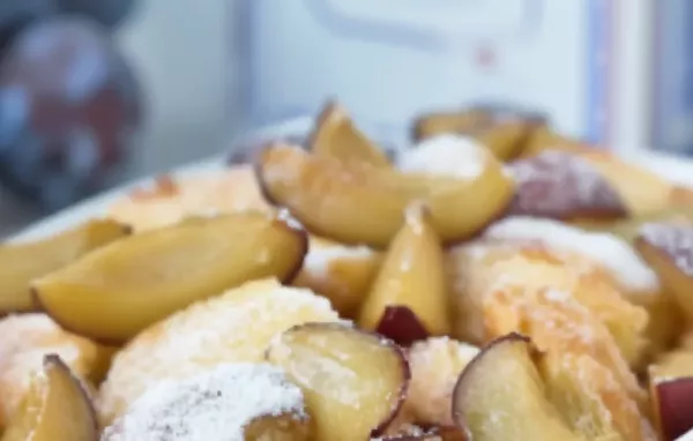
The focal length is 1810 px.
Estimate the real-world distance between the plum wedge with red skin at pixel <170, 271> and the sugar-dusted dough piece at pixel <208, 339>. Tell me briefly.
I'd say 1.0 inches.
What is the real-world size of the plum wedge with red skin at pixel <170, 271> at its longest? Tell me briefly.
It comes to about 1.6 inches.
